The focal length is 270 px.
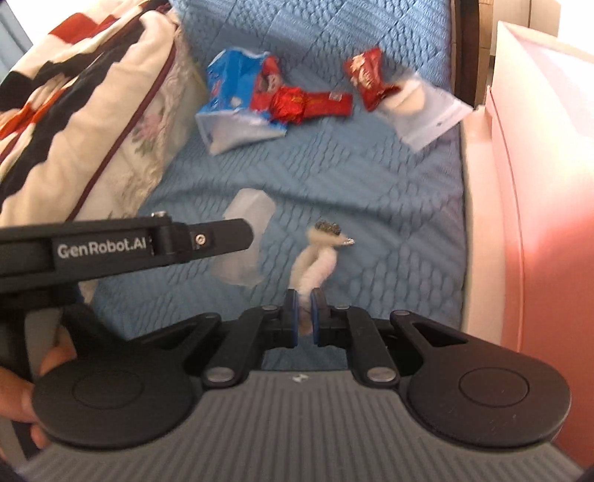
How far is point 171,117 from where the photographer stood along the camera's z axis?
326 mm

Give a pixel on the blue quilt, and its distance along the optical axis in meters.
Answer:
(335, 178), 0.254 meters

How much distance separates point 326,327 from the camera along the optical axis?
0.284ft

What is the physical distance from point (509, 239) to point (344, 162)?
169 mm

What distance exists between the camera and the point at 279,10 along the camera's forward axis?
0.867 ft

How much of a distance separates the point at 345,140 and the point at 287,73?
0.151 metres

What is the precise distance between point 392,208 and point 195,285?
185mm

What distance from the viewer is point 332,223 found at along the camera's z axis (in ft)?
0.745

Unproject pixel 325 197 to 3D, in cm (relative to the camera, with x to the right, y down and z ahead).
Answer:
(2.2, -2.6, 24.4)

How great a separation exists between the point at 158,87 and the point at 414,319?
38.6cm

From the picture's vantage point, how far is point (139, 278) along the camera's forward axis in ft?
0.846

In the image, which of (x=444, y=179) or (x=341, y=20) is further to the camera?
(x=341, y=20)

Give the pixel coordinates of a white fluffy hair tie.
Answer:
[315, 256]

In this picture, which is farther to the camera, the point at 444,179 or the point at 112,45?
the point at 112,45

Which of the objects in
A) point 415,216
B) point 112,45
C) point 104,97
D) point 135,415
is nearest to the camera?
point 135,415

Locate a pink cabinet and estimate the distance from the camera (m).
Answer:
(531,185), 0.137 m

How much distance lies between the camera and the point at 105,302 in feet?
0.834

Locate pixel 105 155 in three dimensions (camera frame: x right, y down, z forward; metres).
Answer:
(-0.232, -0.085, 0.259)

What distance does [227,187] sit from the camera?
0.943 ft

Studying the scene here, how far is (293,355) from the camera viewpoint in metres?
0.177
